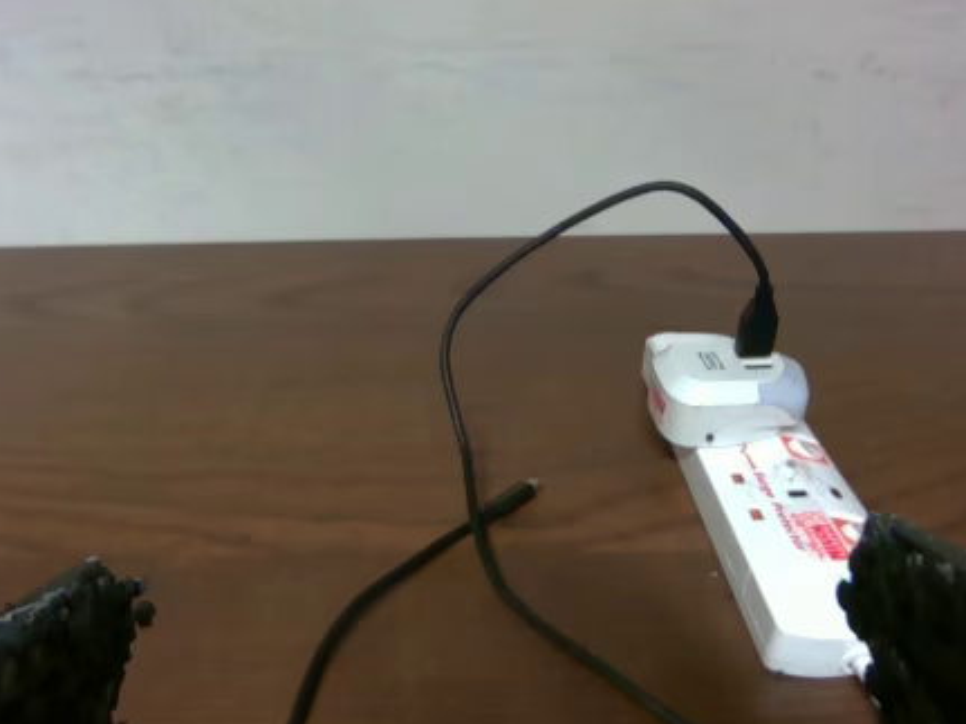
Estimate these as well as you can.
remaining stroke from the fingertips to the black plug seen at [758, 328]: 24.0 centimeters.
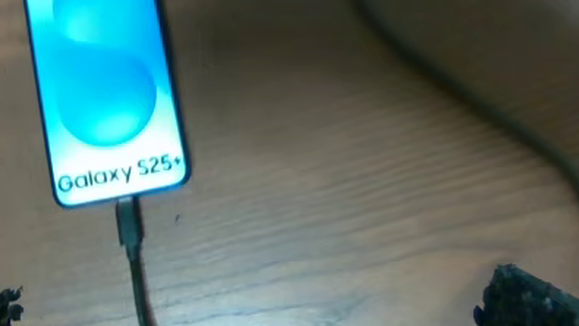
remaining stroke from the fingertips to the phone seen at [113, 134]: 16.0 centimeters.
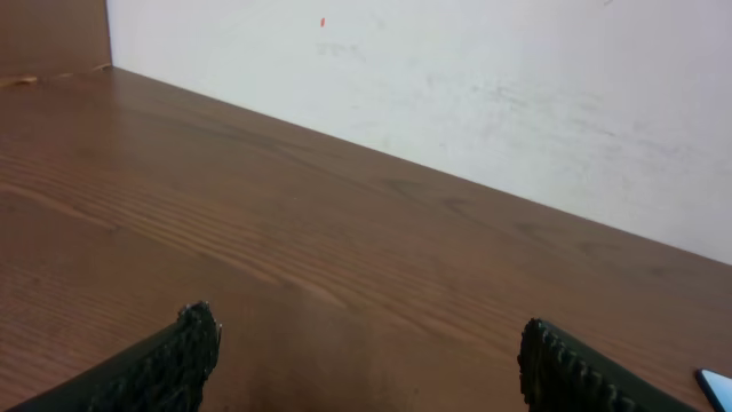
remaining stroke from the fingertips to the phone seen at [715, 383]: 17.0 centimeters.
